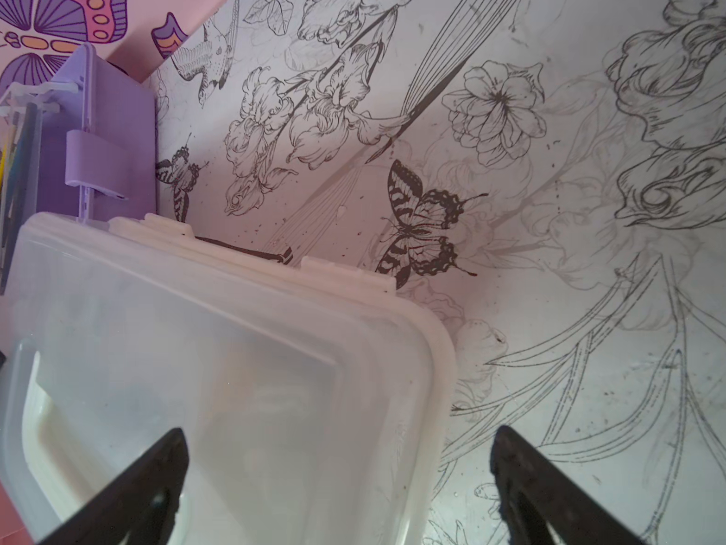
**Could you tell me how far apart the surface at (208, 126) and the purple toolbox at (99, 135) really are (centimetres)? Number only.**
9.9

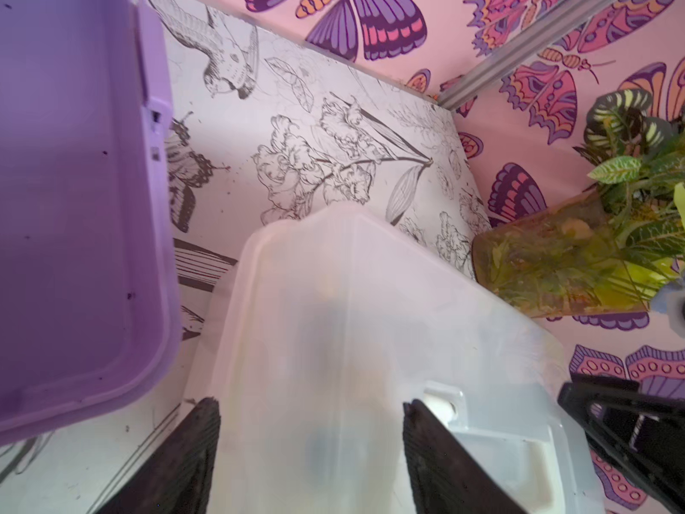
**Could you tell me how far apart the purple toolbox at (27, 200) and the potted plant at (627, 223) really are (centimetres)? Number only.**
55.5

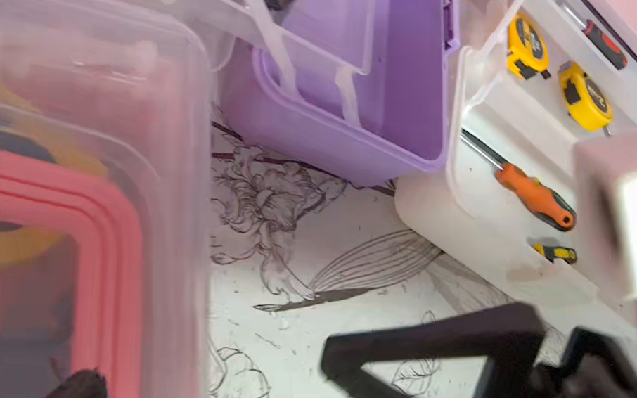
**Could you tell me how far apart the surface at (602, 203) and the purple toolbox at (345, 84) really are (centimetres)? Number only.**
17.9

